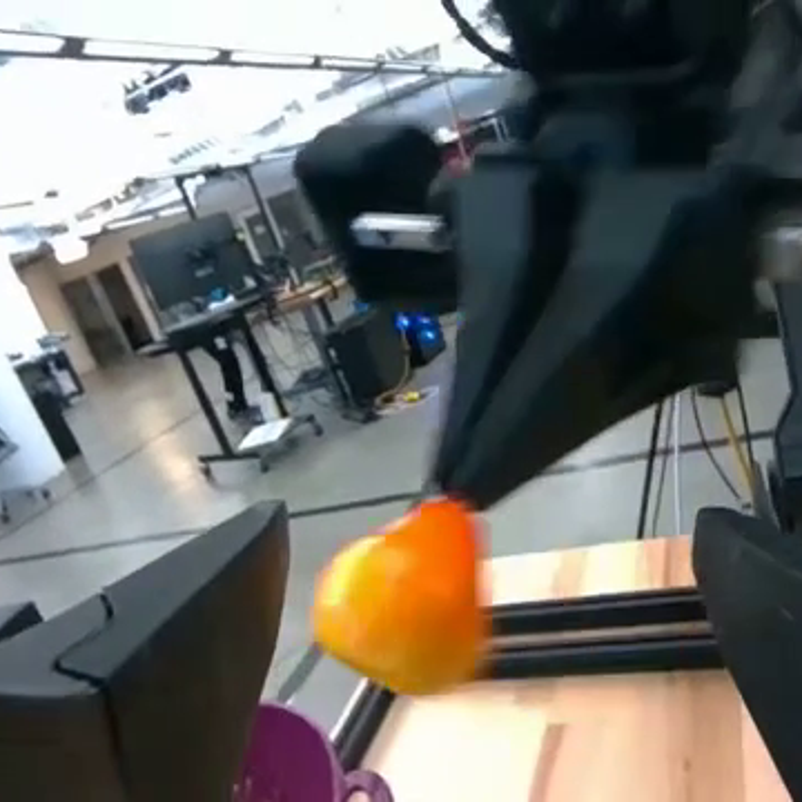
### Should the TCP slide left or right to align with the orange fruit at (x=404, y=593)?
It's left for the orange fruit at (x=404, y=593).

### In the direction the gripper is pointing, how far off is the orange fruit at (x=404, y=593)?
Approx. 0.9 cm.

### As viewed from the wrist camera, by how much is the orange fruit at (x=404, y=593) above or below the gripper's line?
Move 1.7 cm down.

